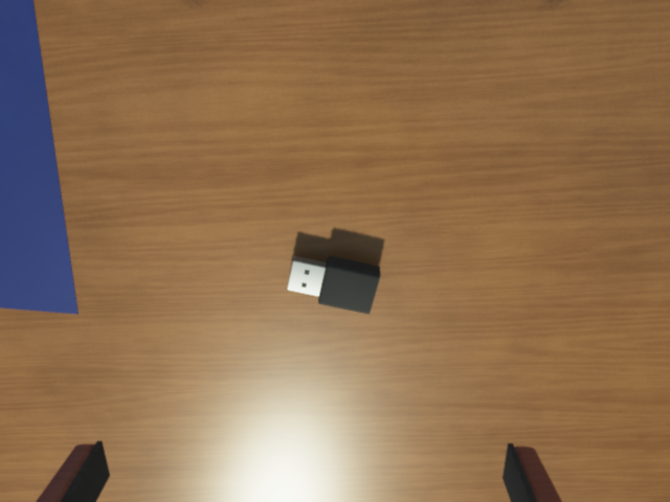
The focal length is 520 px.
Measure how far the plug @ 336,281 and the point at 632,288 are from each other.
~4.3in.
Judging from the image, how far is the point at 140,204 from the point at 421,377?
~5.0in.
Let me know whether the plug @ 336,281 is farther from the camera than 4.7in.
Yes.
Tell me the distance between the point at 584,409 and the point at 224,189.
~6.7in.
